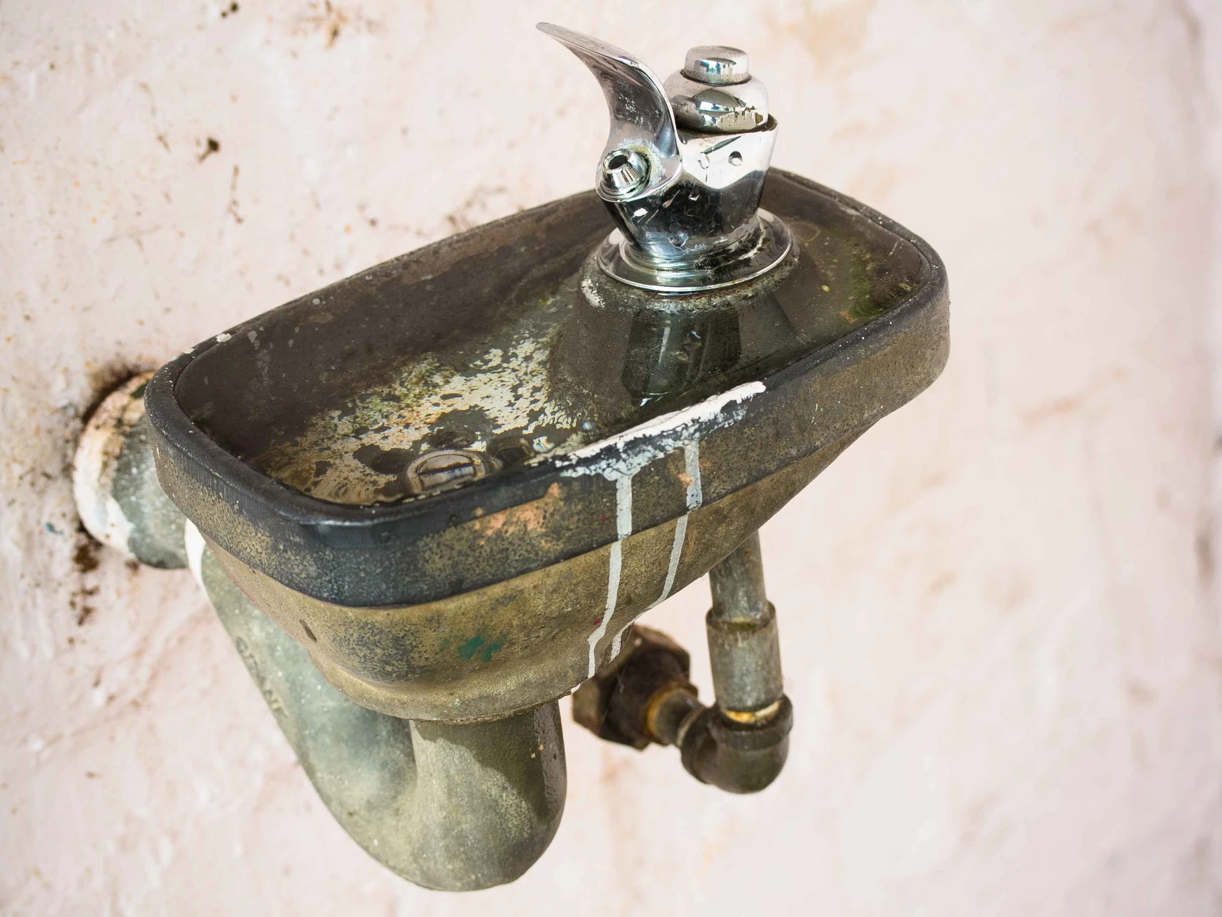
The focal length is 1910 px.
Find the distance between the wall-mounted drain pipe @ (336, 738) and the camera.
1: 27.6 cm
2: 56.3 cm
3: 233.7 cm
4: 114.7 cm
2
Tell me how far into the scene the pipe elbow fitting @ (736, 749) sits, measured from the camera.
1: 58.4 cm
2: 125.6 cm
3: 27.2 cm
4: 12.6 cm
1
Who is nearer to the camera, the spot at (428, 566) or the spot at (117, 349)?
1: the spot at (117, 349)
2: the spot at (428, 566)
2
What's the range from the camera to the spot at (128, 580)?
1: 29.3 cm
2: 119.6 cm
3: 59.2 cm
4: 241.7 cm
3
